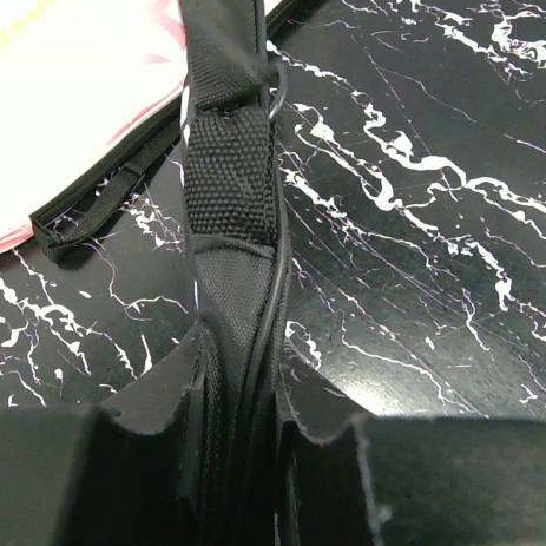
The forward offset of the bag near <17, 99> from the gripper's fingertips along the tool axis is 27 cm.
In this image, the bag near <17, 99> sits on the gripper's left.
